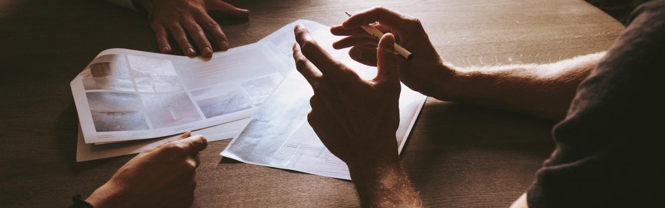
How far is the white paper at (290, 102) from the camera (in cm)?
75.2
